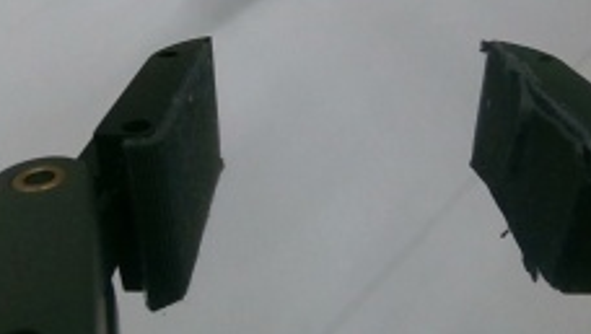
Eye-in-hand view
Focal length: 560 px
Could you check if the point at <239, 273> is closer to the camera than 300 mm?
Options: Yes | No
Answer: Yes
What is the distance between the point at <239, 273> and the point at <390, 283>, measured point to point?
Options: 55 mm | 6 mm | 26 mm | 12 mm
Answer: 55 mm
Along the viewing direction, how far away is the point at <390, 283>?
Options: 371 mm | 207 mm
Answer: 207 mm
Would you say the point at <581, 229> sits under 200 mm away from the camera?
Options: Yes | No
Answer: Yes
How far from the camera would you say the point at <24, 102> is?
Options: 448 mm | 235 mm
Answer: 235 mm
